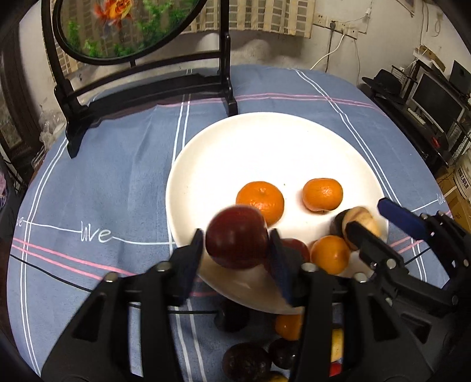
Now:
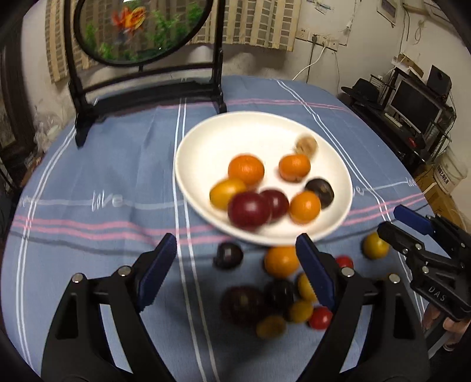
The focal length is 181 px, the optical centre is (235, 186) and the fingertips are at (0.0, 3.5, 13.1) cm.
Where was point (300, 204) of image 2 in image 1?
[327, 254]
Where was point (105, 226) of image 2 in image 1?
[93, 265]
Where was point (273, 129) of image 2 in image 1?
[295, 135]
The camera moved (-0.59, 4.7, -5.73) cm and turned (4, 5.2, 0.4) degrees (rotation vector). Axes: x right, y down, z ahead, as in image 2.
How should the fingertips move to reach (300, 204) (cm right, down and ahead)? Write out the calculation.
Same point in image 1: (327, 254)
Lens distortion: too large to triangulate
Estimated depth ~ 18.7 cm
Right of the camera ~ 7.1 cm
Down from the camera ~ 1.9 cm
From the fingertips = (right, down, depth) - fingertips = (7.1, 1.9, 18.7) - (0.0, 3.5, 13.1) = (7.1, -1.6, 5.6) cm
Is that point where the fingertips would close? no
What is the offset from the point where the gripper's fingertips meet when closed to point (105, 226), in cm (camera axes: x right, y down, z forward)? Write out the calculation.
Same point in image 1: (93, 265)
Lens distortion: too large to triangulate
Estimated depth ~ 17.8 cm
Right of the camera ~ -16.0 cm
Down from the camera ~ 5.0 cm
From the fingertips = (right, down, depth) - fingertips = (-16.0, 5.0, 17.8) - (0.0, 3.5, 13.1) = (-16.0, 1.5, 4.7) cm
Is that point where the fingertips would close? no
